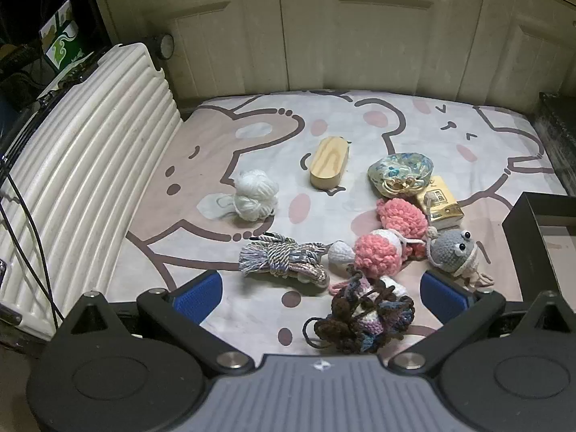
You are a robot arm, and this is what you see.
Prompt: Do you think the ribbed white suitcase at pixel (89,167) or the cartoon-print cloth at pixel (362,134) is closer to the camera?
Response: Closer: the ribbed white suitcase

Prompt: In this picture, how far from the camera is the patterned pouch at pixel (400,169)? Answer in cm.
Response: I'd estimate 39.0 cm.

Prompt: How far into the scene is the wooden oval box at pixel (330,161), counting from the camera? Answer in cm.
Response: Looks like 41.7 cm.

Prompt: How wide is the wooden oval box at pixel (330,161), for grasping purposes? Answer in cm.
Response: Roughly 5.2 cm.

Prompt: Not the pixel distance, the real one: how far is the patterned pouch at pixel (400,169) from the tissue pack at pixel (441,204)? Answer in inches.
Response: It comes to 2.9 in.

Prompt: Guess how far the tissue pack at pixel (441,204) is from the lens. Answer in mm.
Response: Looks like 359 mm.

